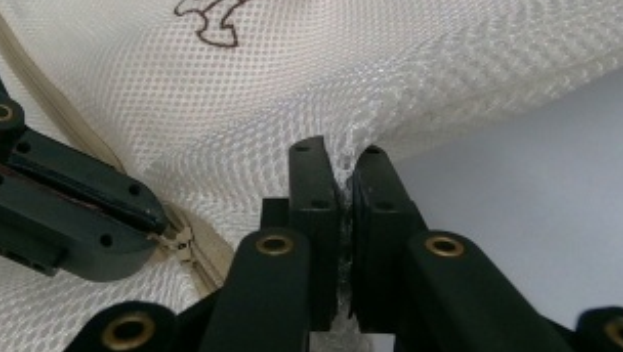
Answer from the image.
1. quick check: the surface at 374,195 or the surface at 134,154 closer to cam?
the surface at 374,195
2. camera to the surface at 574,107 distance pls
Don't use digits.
twenty centimetres
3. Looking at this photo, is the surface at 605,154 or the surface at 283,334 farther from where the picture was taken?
the surface at 605,154
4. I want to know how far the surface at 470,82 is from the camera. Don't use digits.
twelve centimetres
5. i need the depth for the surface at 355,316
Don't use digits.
nine centimetres
